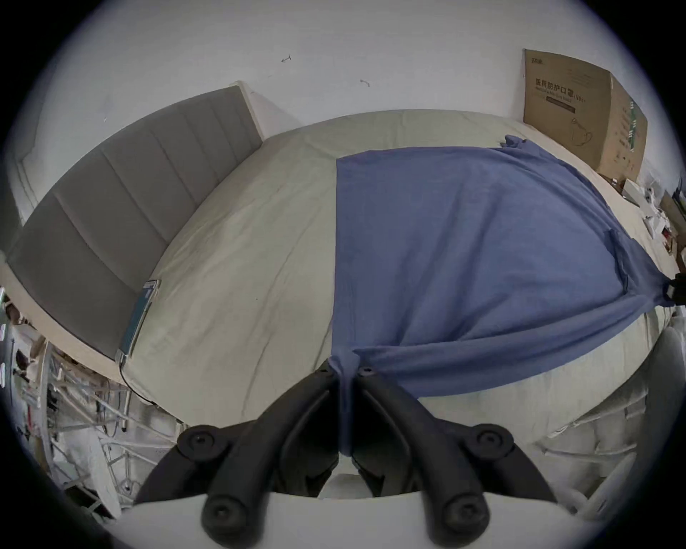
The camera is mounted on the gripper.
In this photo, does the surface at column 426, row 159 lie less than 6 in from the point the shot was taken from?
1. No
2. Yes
1
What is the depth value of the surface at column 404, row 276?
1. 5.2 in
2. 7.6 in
2
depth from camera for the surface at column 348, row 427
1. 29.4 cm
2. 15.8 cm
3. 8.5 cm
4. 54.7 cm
3
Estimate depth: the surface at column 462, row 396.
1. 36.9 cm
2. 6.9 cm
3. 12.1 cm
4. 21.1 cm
3
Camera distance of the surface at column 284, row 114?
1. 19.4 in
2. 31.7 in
2
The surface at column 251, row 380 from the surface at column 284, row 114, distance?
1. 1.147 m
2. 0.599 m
1
